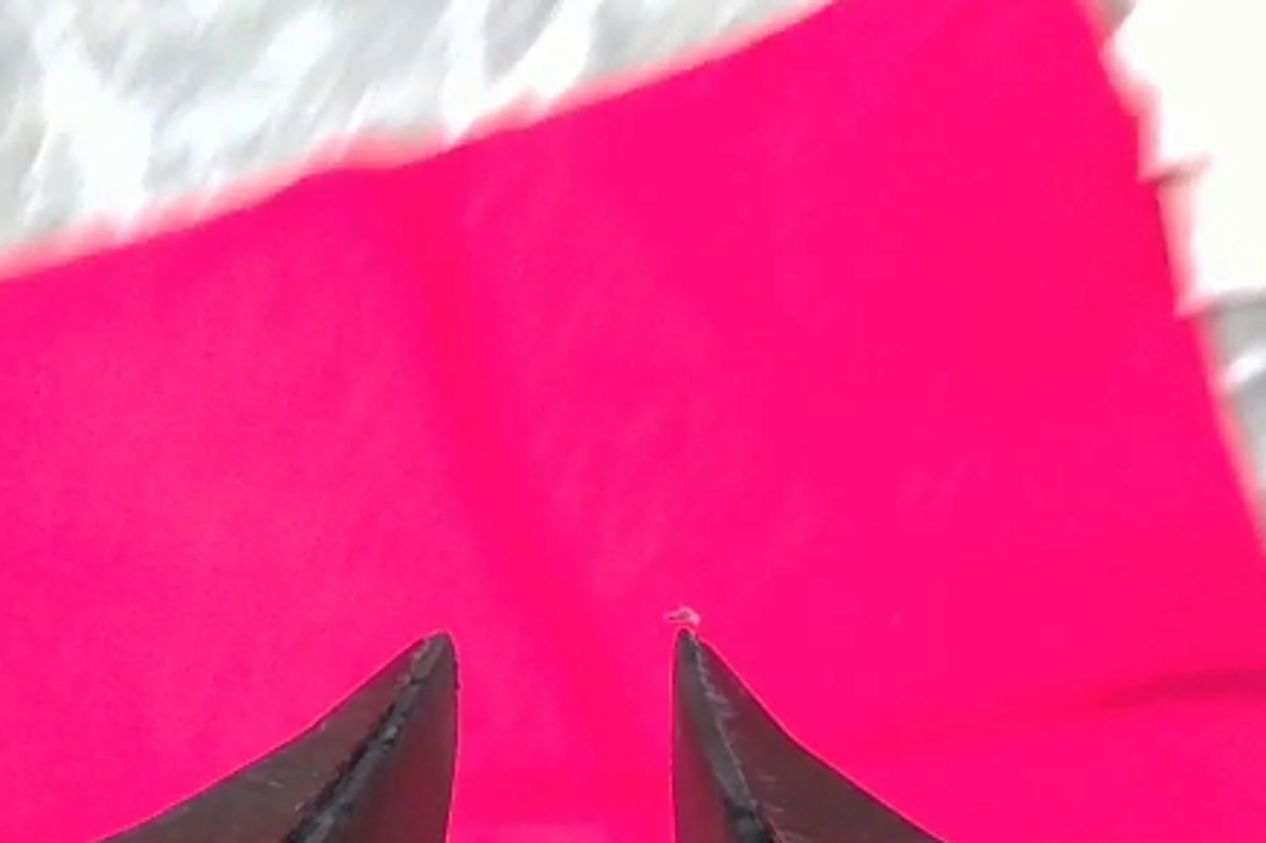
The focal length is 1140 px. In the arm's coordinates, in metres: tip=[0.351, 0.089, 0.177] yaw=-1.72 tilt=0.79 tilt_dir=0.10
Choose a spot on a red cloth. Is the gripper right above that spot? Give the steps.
Red cloth: at (792, 343)
Spot straight below the gripper: (740, 527)
Gap right in the picture ≈ 0.014 m
Gap up in the picture ≈ 0.049 m
Picture right, in the arm's axes = (cos(yaw), sin(yaw)) = (cos(-1.72), sin(-1.72)) = (-0.149, -0.989)
Picture up, in the arm's axes = (-sin(yaw), cos(yaw)) = (0.989, -0.149)
Move = gap right × picture right + gap up × picture up = 0.014 × (-0.149, -0.989) + 0.049 × (0.989, -0.149) = (0.046, -0.021) m
Goal = tip + move = (0.351, 0.089) + (0.046, -0.021) = (0.397, 0.068) m
Length of the move = √(0.046² + (-0.021)²) = 0.051 m
Lined up (within 0.02 m)? 0.051 ≥ 0.02, so no
